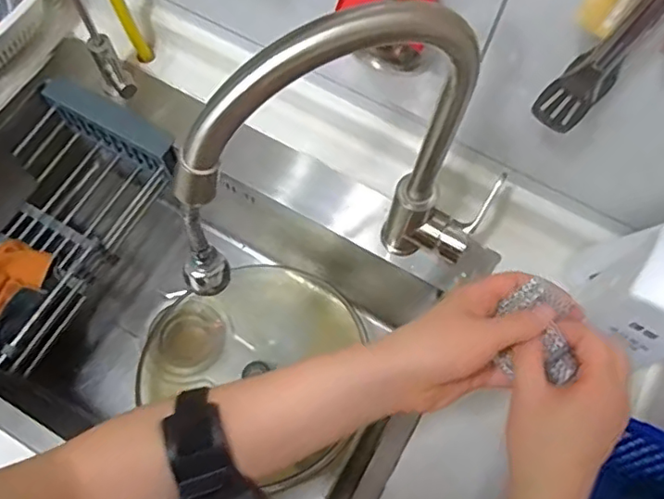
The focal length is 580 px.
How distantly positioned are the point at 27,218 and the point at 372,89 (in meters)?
0.480

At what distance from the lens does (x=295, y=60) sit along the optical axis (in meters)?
0.322

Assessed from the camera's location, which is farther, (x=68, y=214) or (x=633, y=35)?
(x=68, y=214)

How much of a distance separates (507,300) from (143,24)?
618mm

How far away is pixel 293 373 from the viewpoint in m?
0.366

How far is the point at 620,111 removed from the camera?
52.0 centimetres

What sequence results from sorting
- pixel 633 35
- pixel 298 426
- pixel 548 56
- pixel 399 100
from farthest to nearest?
pixel 399 100
pixel 548 56
pixel 633 35
pixel 298 426

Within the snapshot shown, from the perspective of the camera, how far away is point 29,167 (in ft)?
2.529

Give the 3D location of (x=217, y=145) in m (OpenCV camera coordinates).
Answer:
(-0.070, -0.063, 0.351)

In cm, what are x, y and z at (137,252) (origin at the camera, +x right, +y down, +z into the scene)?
(-28.7, 0.5, 84.9)

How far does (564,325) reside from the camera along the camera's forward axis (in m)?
0.390

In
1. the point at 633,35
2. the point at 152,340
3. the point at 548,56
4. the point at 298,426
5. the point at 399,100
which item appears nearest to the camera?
the point at 298,426

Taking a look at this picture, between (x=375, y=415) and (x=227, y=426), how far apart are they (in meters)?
0.092

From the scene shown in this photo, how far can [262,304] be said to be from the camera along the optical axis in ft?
2.740

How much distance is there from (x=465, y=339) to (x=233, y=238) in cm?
55.6

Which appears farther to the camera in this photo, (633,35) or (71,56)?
(71,56)

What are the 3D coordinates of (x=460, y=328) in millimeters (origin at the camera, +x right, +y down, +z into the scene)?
(83, 51, 375)

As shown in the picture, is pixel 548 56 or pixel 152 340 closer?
pixel 548 56

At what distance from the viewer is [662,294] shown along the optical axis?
46.6 cm

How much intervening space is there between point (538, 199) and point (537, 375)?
33.3 cm

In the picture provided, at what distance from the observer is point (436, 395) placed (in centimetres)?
37.5

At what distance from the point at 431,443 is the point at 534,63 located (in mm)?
380

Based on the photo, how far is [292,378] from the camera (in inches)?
14.30
